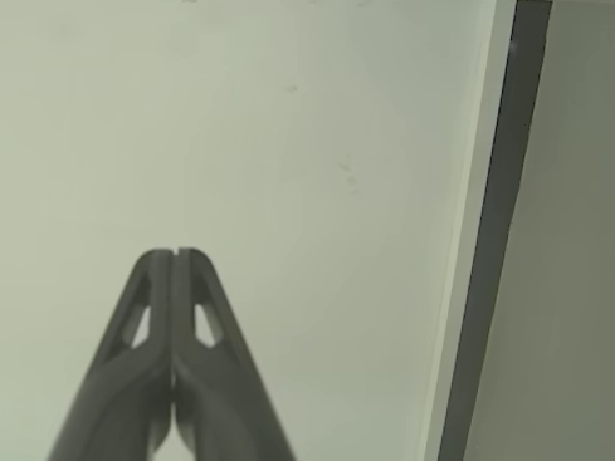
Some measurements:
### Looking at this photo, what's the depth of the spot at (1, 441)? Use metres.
0.709 metres

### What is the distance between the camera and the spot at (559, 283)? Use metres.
0.718 metres

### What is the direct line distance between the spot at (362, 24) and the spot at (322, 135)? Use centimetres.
11.4 centimetres

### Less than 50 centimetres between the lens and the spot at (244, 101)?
no

